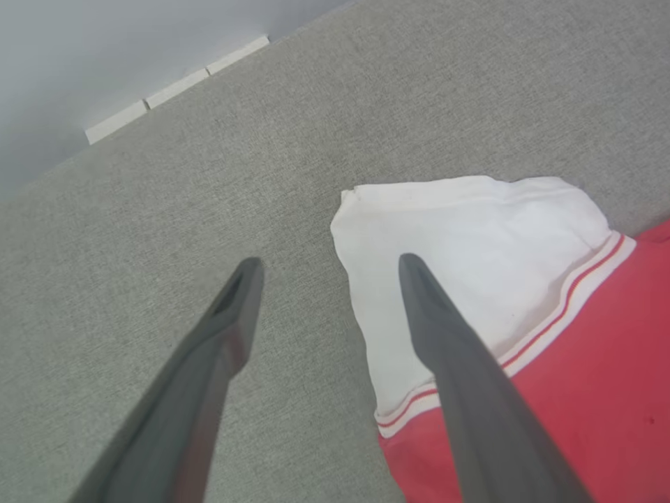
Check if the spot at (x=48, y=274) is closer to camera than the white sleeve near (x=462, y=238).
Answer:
no
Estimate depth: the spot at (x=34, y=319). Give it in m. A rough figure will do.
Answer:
I'd say 0.23m.
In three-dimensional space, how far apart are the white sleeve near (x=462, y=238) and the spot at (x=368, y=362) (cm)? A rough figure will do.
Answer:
roughly 9cm
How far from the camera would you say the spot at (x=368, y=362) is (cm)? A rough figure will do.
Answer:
Roughly 20cm from the viewpoint.
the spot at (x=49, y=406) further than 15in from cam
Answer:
no
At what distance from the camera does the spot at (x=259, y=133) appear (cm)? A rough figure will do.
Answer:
Close to 22cm.
